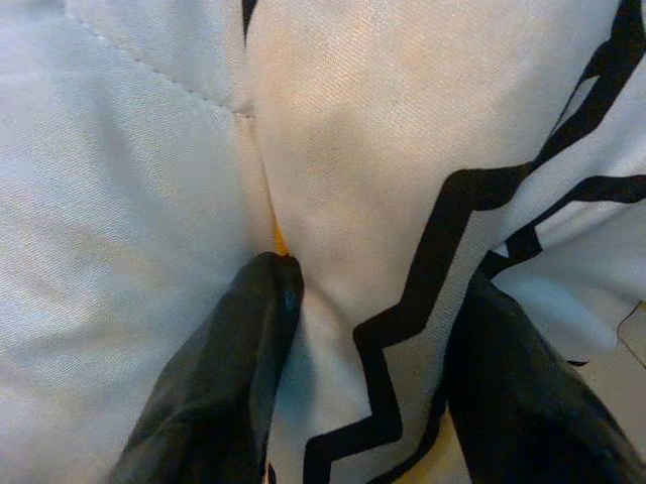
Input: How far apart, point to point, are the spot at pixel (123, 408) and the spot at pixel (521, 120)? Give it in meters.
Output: Around 0.088 meters.
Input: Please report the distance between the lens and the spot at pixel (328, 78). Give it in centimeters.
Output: I'd say 6.5 centimeters.
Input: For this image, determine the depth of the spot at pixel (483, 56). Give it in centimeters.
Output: Maybe 5.6 centimeters.
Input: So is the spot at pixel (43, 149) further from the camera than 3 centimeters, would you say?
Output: Yes.
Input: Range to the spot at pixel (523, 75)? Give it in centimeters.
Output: 5.6 centimeters.
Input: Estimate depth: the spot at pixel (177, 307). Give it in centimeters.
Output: The camera is 8.8 centimeters from the spot at pixel (177, 307).
